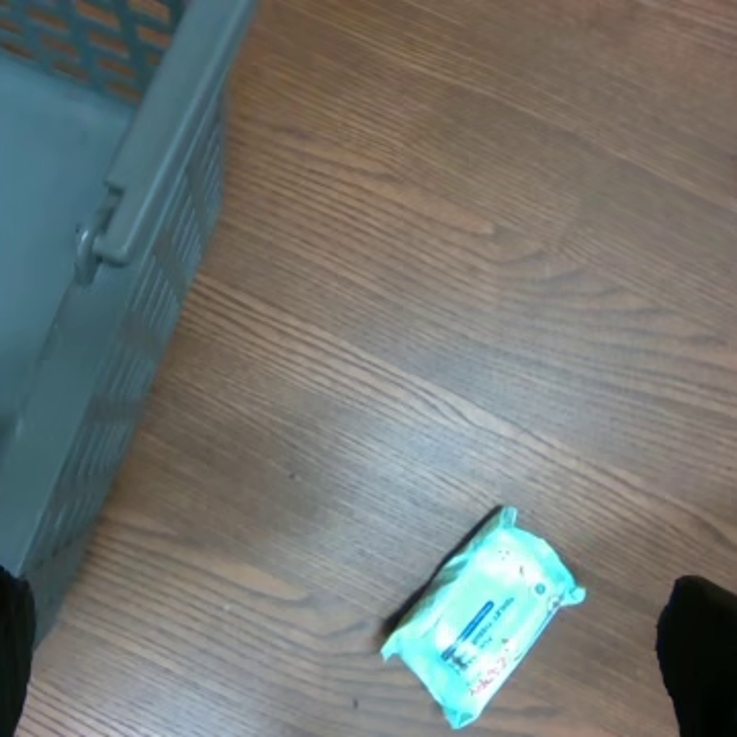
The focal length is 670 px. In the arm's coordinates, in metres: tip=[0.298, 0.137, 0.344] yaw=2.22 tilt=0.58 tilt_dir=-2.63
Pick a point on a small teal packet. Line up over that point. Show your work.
Small teal packet: pixel (467, 633)
Going straight down, the gripper lands at: (291, 483)
Error right in the picture: about 0.112 m
Error up in the picture: about -0.092 m
Picture right, in the arm's axes = (cos(yaw), sin(yaw)) = (cos(2.22), sin(2.22)) = (-0.605, 0.797)
Picture up, in the arm's axes = (-sin(yaw), cos(yaw)) = (-0.797, -0.605)
Move = error right * picture right + error up * picture up = 0.112 * (-0.605, 0.797) + (-0.092) * (-0.797, -0.605) = (0.006, 0.145) m
New position = tip + move = (0.298, 0.137) + (0.006, 0.145) = (0.304, 0.282) m
Length of the move = sqrt(0.006^2 + 0.145^2) = 0.145 m
Lined up already (within 0.02 m)? 0.145 >= 0.02, so no
